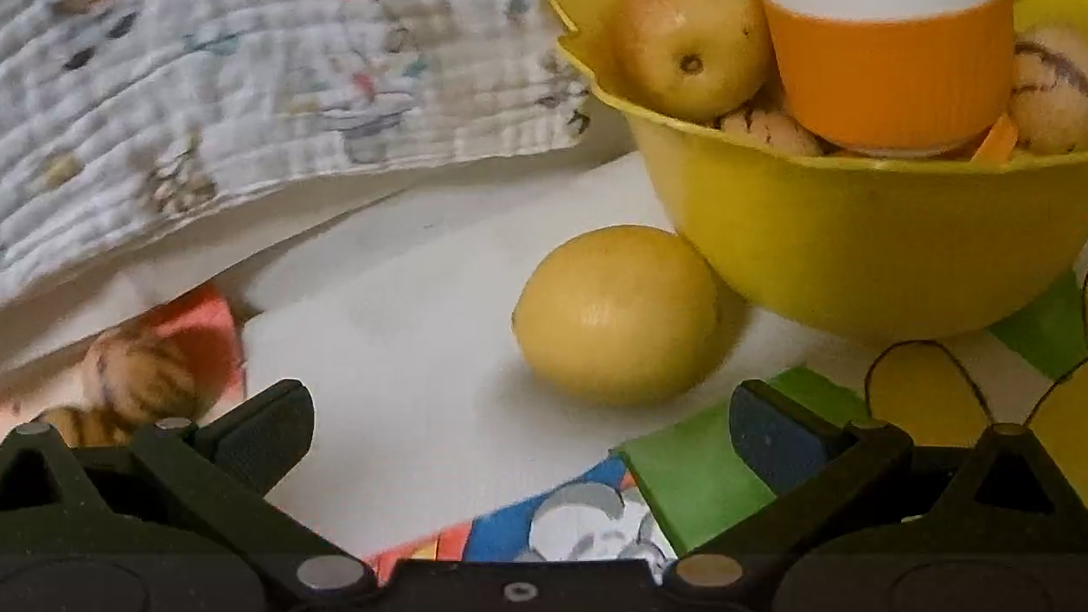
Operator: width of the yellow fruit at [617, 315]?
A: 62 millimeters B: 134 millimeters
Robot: A
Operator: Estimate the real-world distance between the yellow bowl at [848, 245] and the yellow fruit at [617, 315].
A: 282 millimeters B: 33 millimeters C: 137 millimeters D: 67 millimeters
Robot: D
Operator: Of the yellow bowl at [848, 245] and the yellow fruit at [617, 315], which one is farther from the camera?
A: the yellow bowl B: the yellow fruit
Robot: B
